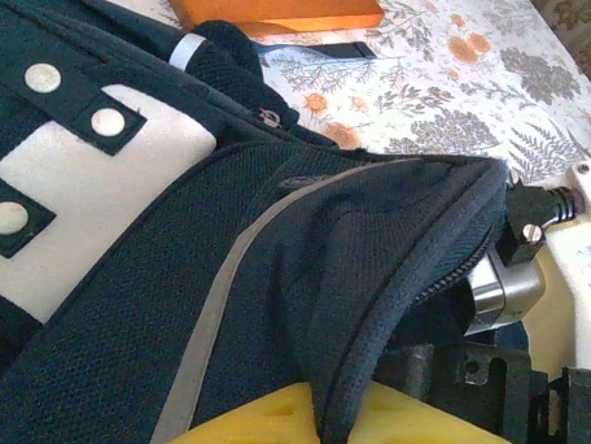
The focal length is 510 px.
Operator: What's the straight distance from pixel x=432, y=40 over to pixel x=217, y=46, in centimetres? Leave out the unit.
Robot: 31.8
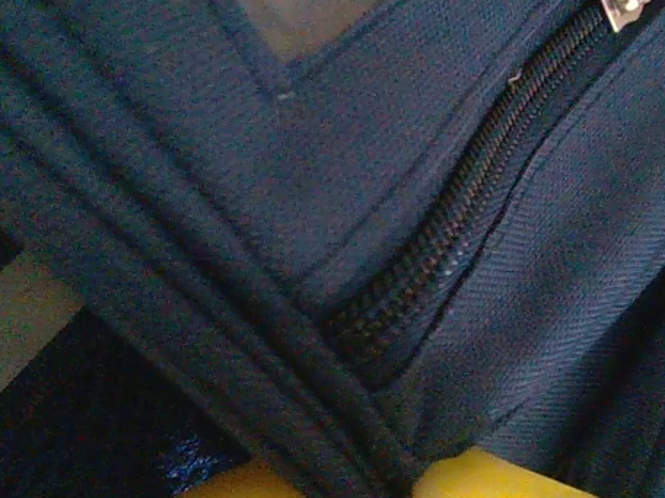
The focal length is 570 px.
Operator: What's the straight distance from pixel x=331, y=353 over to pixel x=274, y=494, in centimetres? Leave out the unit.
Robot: 1.9
